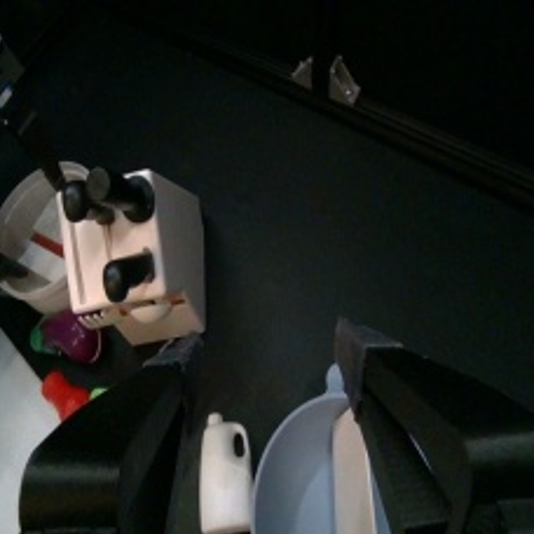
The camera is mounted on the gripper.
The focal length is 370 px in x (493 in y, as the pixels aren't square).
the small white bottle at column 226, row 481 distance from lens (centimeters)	28.9
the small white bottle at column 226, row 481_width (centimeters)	4.0
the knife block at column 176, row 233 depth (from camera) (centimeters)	30.1
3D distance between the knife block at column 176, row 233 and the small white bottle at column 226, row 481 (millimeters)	154
